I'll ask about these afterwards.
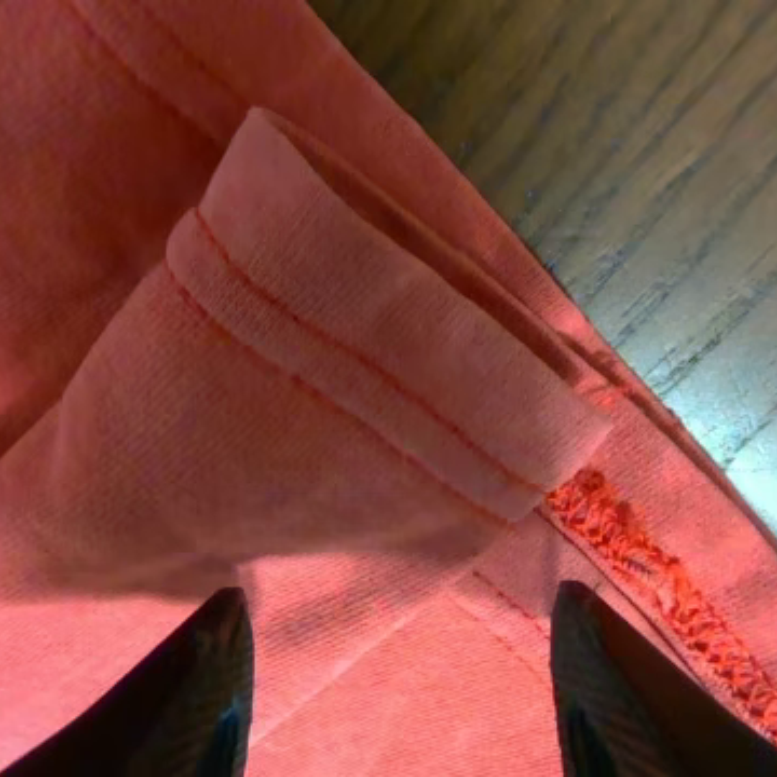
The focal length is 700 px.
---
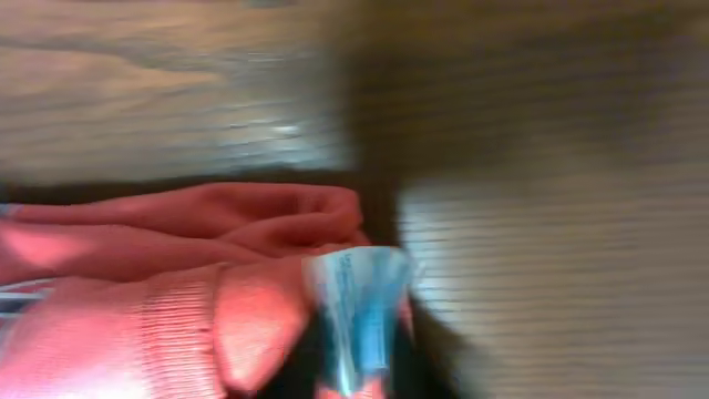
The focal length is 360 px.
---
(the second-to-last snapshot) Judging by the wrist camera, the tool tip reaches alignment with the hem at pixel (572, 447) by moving up.
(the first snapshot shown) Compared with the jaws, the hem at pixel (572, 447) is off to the right.
